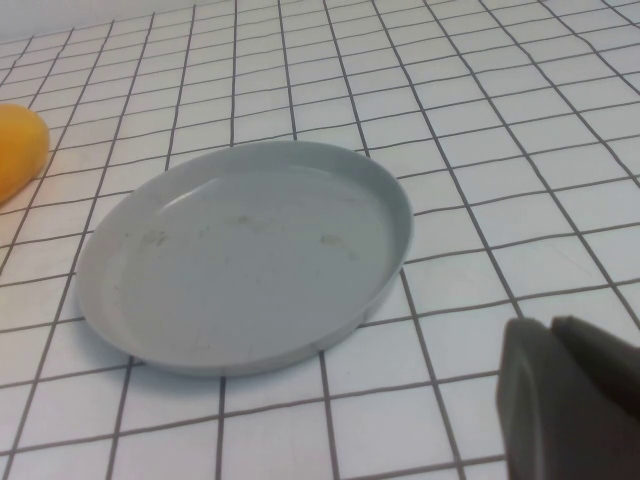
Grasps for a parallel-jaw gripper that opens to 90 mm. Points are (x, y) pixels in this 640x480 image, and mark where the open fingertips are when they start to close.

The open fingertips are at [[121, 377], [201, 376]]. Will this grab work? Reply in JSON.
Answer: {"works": false, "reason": "finger_hits_object"}

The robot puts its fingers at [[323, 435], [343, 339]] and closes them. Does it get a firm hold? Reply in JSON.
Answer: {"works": false, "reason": "finger_hits_object"}

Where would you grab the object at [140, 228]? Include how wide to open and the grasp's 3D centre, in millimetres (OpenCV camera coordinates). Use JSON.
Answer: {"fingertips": [[318, 274], [430, 312]], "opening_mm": 70, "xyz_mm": [29, 21, 328]}

